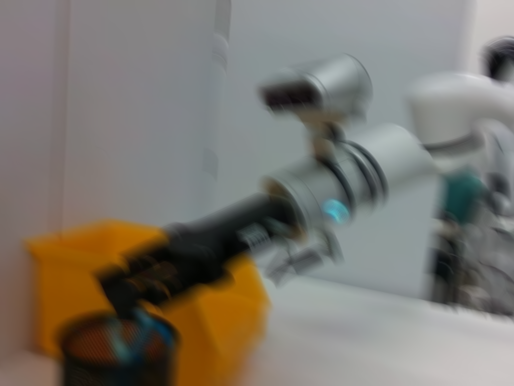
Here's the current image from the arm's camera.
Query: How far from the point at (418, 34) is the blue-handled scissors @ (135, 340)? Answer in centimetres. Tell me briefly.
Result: Roughly 63.3 cm in a straight line.
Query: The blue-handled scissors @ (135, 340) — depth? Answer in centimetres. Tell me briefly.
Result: Around 38.2 cm.
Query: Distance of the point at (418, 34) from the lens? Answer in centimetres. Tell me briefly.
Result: I'd say 76.7 cm.
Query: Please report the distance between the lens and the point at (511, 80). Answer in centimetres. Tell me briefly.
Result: It's about 184.9 cm away.
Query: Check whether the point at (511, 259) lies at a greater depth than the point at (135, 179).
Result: Yes.
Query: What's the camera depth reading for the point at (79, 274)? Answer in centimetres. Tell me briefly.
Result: Somewhere near 48.2 cm.
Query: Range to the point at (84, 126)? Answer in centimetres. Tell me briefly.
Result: The point at (84, 126) sits about 55.3 cm away.
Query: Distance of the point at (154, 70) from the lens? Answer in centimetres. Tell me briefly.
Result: It's 67.2 cm away.
